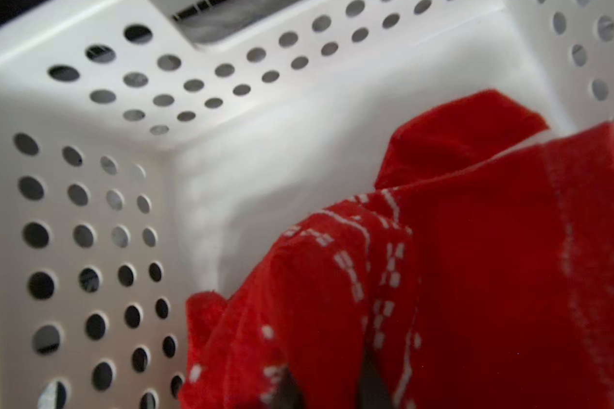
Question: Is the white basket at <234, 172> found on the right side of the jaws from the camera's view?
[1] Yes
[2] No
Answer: 2

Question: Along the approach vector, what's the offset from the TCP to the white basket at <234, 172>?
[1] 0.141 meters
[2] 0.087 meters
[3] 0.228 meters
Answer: 2

